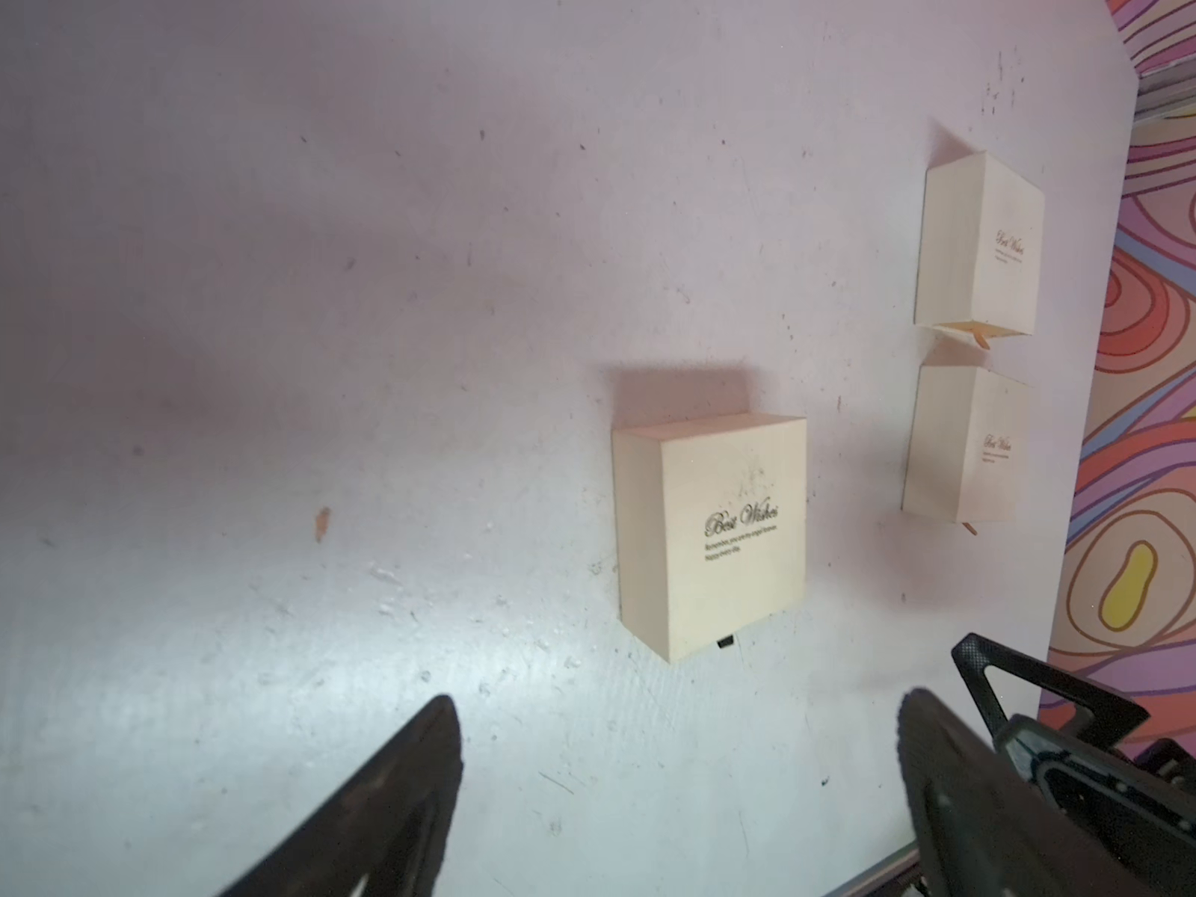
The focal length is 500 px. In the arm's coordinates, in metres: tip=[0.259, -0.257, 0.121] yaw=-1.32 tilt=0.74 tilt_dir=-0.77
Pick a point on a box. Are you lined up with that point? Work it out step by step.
Box: at (711, 506)
Going straight down, the gripper lands at: (490, 565)
Error right in the image ~ 0.073 m
Error up in the image ~ 0.016 m
Image right, in the arm's axes = (cos(yaw), sin(yaw)) = (cos(-1.32), sin(-1.32)) = (0.248, -0.969)
Image up, in the arm's axes = (-sin(yaw), cos(yaw)) = (0.969, 0.248)
Move = error right * image right + error up * image up = 0.073 * (0.248, -0.969) + 0.016 * (0.969, 0.248) = (0.034, -0.067) m
New position = tip + move = (0.259, -0.257) + (0.034, -0.067) = (0.293, -0.324) m
Distance to move = sqrt(0.034**2 + (-0.067)**2) = 0.075 m
Lined up (within 0.02 m)? 0.075 >= 0.02, so no
